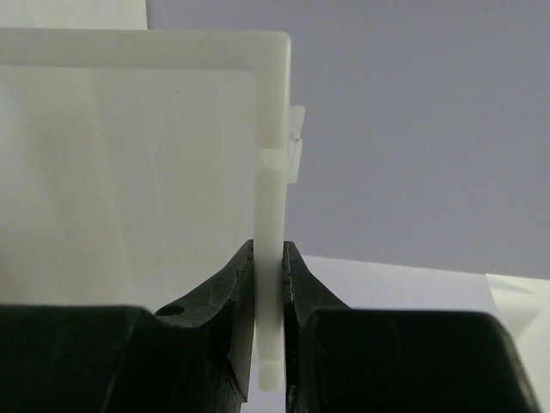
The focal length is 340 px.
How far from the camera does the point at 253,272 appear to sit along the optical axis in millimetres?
126

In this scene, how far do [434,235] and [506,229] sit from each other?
13.4 centimetres

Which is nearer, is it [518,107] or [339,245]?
[518,107]

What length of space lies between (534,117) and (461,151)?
4.33 inches

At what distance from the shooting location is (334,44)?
1.487ft

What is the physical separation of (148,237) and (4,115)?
10.1 cm

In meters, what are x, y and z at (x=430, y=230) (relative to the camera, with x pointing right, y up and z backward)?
(0.317, -0.054, -0.717)

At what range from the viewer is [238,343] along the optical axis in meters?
0.091

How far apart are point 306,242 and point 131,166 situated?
610 millimetres

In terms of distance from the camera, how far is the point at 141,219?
0.690 feet

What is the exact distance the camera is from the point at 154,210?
0.207 metres

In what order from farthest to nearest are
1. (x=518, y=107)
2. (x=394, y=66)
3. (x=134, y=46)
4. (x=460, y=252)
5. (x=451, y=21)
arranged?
(x=460, y=252)
(x=518, y=107)
(x=394, y=66)
(x=451, y=21)
(x=134, y=46)

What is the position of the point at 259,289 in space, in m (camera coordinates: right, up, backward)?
(-0.009, -0.032, -0.130)

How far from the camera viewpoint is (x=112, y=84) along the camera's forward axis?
0.172 m

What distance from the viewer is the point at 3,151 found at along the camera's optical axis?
7.54 inches

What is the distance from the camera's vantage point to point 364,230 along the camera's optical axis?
738mm

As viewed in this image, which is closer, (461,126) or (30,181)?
(30,181)

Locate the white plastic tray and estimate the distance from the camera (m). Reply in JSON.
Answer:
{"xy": [130, 172], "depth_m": 0.197}
